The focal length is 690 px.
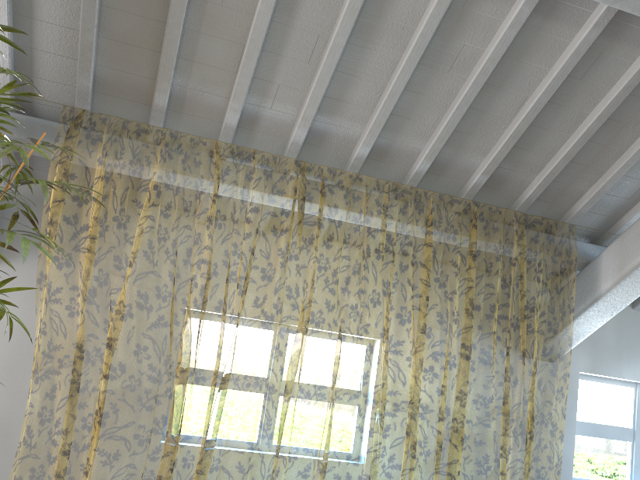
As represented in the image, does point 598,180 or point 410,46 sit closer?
point 410,46

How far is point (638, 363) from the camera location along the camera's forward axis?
5885mm

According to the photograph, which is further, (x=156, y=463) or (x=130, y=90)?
(x=156, y=463)

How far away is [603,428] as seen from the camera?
5.84m

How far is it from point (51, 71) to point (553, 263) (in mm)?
8034

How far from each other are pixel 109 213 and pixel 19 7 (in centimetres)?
687

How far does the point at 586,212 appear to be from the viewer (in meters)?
5.00

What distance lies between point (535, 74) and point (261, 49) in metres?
1.59

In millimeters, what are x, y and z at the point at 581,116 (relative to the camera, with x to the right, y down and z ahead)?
(1630, -773, 4245)

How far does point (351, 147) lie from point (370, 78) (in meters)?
0.57

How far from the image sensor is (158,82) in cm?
400

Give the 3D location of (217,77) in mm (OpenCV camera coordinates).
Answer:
(-595, -943, 4040)

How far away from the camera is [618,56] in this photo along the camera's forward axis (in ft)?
12.7

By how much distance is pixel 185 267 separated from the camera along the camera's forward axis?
33.8ft

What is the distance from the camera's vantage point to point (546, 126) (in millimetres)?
4325

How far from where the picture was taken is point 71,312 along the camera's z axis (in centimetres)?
997

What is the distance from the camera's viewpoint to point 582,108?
4.20 m

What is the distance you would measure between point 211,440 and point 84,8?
11169 mm

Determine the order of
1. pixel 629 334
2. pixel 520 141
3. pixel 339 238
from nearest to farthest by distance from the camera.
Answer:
pixel 520 141, pixel 629 334, pixel 339 238

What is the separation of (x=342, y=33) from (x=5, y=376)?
303 cm

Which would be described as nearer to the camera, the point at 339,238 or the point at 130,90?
the point at 130,90

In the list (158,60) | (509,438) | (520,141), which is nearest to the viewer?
(158,60)

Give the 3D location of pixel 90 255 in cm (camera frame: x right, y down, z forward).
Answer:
(-500, 35, 1524)
